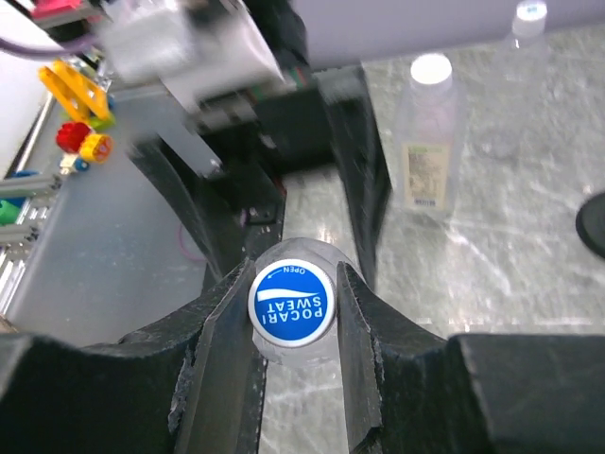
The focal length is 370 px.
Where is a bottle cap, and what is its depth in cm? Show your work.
Pixel: (290, 297)
Edges: (291, 259), (291, 347)
Size in the image = 347 - 259 = 88 px
Physical size ≈ 2.9 cm
Distance from the camera = focal length × physical size / size in the image = 370 × 2.9 / 88 = 12.2 cm
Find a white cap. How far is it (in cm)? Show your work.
Pixel: (530, 18)
Edges: (515, 16), (544, 20)
Size in the image = √((544 - 515)² + (20 - 16)²) = 29 px
Physical size ≈ 2.9 cm
Distance from the camera = focal length × physical size / size in the image = 370 × 2.9 / 29 = 37.0 cm
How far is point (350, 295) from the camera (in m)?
0.106
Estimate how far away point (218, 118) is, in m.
0.214
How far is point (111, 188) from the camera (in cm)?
73.4
